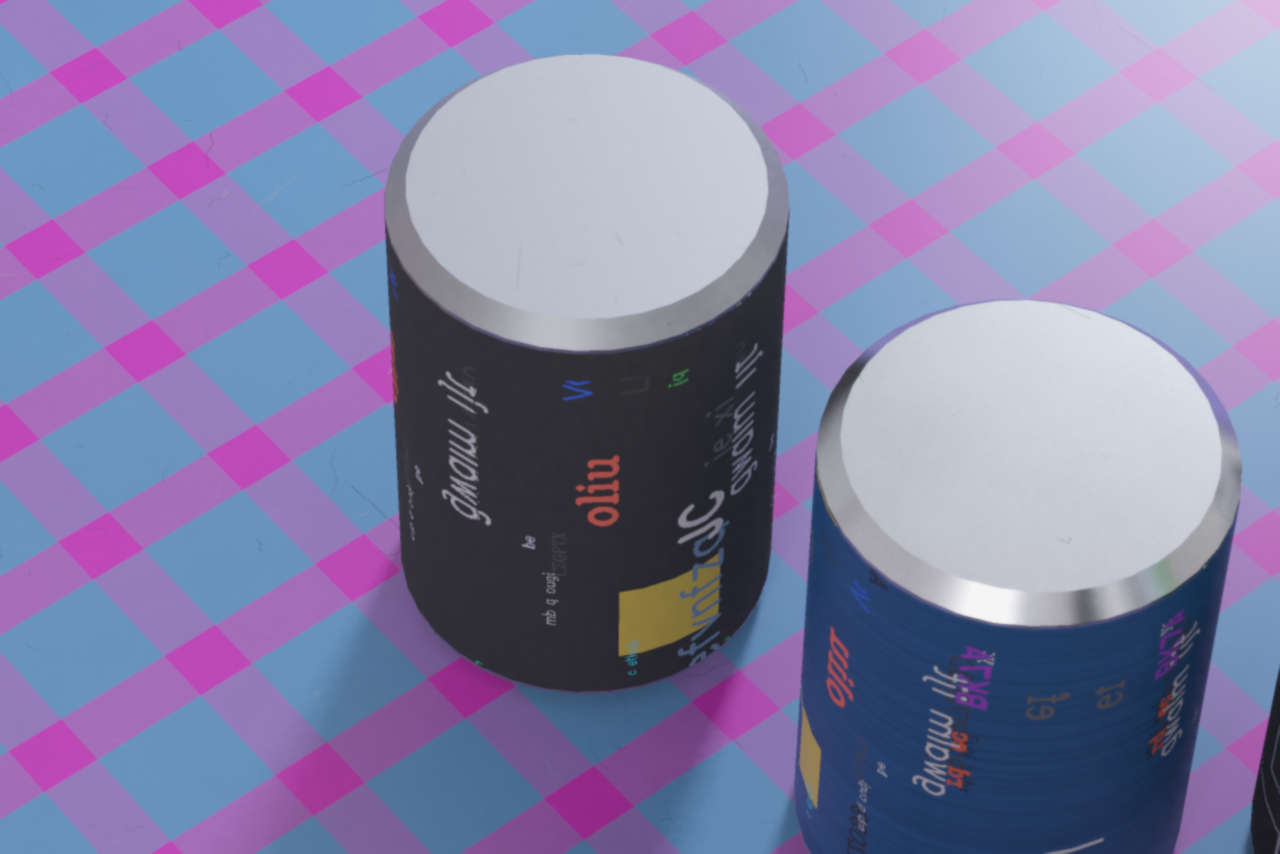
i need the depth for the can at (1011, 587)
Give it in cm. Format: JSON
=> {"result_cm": 74.3}
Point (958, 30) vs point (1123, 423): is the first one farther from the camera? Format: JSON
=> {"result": true}
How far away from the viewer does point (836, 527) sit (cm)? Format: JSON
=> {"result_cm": 75.8}
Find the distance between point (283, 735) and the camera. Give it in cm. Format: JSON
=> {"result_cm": 85.7}
